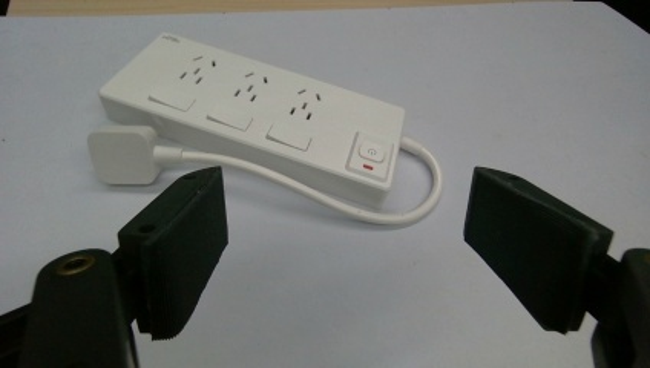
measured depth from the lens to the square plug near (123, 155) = 8 in
